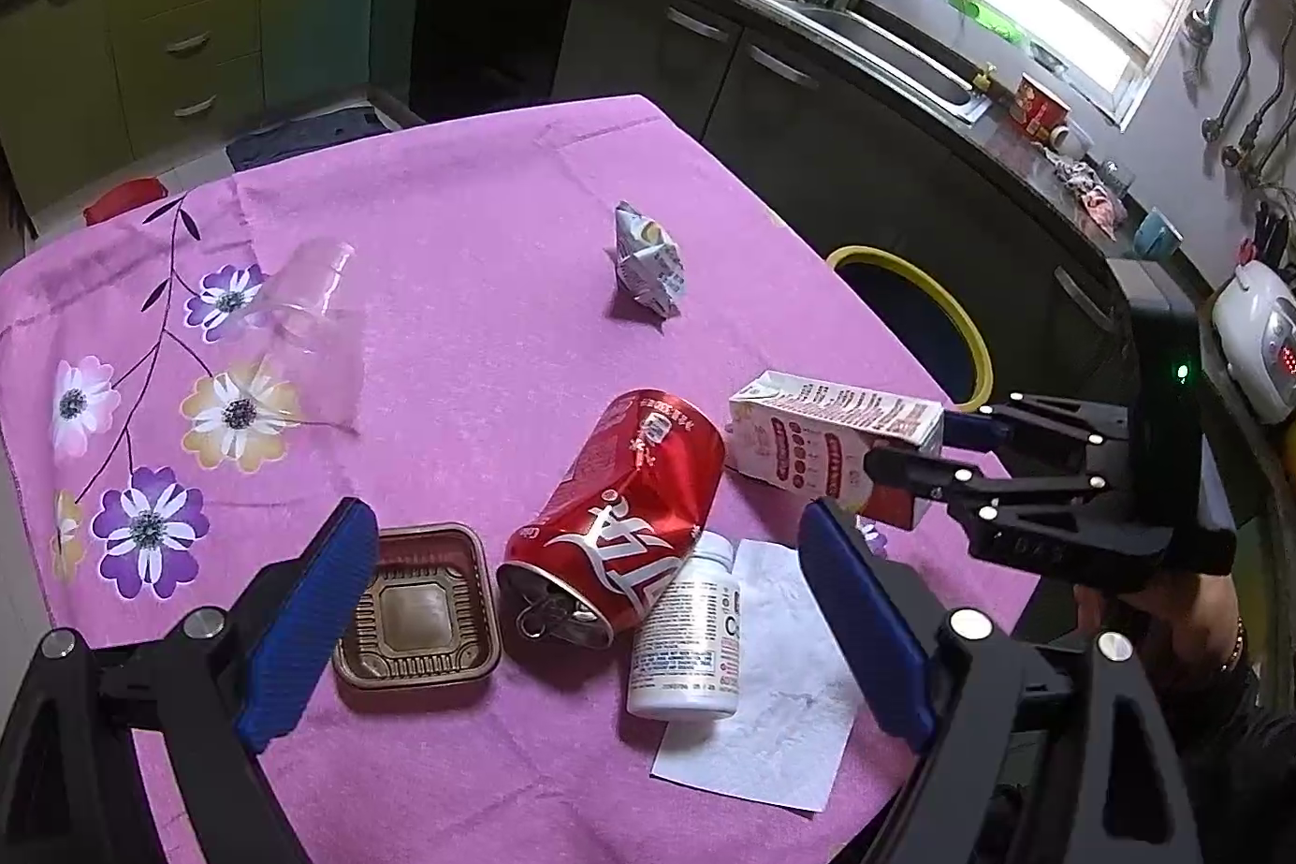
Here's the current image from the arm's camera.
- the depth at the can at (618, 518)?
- Approx. 21.0 centimeters.
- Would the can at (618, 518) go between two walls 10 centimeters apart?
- Yes.
